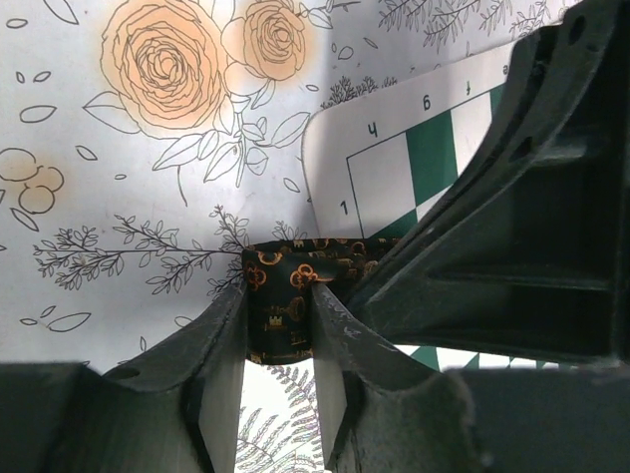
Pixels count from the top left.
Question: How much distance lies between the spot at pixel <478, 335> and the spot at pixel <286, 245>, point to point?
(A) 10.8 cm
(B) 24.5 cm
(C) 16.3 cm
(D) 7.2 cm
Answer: (D) 7.2 cm

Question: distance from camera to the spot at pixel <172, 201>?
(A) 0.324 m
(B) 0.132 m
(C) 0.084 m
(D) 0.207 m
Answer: (B) 0.132 m

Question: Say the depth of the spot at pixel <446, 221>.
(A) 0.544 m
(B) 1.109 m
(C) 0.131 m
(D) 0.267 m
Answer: (C) 0.131 m

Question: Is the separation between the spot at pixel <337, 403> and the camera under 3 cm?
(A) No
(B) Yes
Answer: (A) No

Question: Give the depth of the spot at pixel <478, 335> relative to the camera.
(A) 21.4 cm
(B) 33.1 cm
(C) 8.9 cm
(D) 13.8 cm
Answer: (D) 13.8 cm

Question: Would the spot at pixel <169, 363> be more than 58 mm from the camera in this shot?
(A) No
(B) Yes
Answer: (B) Yes

